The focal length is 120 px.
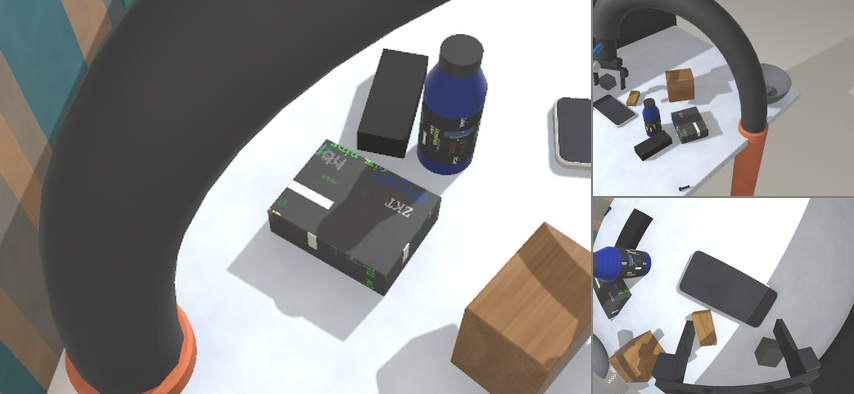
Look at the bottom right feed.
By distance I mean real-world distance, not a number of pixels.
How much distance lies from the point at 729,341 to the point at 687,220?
0.717ft

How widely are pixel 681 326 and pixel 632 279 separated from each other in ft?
0.437

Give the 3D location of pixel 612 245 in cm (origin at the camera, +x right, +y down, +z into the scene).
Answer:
(-24.7, -11.1, 16.8)

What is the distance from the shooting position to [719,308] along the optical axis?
182 mm

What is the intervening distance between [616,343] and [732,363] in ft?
1.044

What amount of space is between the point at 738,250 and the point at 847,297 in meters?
0.285

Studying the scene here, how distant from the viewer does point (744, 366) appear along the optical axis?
217 mm

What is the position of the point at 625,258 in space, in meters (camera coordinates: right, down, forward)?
(-0.126, -0.049, 0.114)

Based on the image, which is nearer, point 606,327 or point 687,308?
point 687,308

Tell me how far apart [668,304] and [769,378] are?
0.274 metres

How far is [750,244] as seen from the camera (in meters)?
0.168

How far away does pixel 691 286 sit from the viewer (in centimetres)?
17.6

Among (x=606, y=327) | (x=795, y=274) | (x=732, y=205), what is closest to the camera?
(x=732, y=205)

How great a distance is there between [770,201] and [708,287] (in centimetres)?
18.3

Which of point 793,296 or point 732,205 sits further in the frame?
point 793,296

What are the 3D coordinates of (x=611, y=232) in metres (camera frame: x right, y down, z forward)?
(-0.255, -0.144, 0.161)

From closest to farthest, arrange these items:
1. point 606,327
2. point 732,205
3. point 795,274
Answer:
point 732,205
point 795,274
point 606,327

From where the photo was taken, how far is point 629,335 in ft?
0.694

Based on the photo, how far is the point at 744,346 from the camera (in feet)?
0.674

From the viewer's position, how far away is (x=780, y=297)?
0.606 feet

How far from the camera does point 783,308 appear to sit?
189mm

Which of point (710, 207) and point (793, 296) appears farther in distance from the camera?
point (793, 296)

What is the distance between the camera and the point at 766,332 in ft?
0.652
